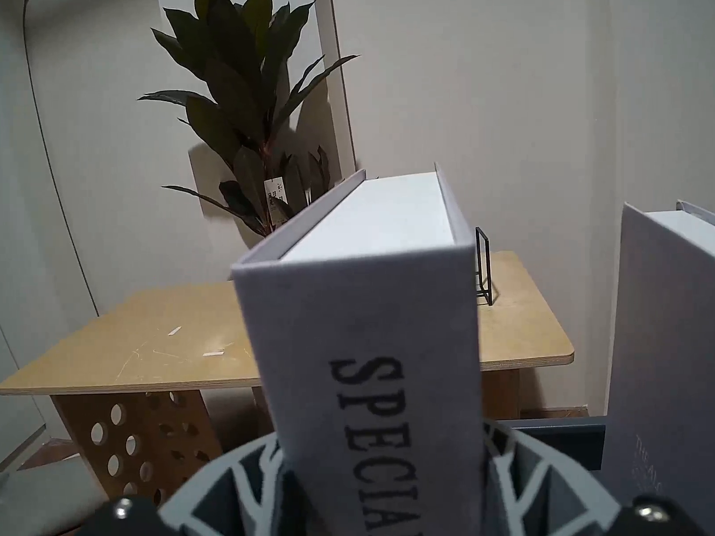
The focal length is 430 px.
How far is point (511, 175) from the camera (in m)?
1.407
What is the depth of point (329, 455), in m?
0.095
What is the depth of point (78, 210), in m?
1.642
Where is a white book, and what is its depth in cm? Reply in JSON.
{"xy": [357, 293], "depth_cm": 8.0}
